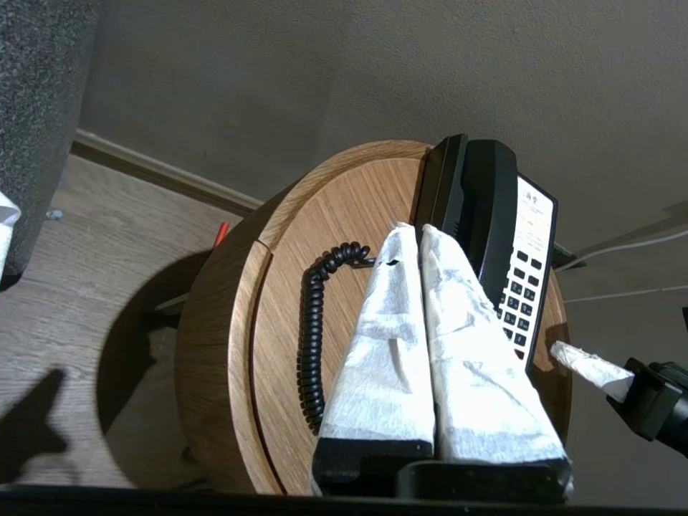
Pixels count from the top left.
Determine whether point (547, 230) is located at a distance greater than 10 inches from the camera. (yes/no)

Yes

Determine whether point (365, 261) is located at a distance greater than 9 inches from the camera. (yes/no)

Yes

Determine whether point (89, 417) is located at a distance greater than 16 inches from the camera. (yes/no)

Yes

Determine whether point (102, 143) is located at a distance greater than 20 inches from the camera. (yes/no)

Yes

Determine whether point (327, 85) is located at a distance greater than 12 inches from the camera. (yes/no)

Yes

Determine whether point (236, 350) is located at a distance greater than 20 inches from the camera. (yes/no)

No

